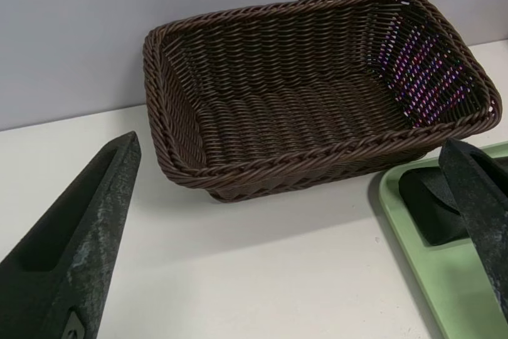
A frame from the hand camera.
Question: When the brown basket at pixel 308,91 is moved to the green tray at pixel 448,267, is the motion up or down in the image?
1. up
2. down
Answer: 2.

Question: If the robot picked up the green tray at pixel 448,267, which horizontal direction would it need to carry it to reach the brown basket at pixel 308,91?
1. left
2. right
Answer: 1.

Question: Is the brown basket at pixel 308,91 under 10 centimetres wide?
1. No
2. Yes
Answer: 1.

